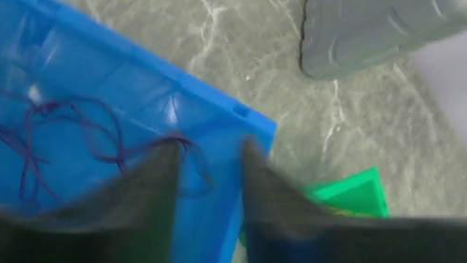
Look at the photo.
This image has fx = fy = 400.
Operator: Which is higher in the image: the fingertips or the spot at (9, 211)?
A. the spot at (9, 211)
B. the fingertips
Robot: B.
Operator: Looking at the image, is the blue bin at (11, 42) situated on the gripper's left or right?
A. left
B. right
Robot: A.
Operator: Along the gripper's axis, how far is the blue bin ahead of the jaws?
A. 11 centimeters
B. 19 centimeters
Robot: A.
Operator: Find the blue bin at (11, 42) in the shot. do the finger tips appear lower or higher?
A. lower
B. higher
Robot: A.
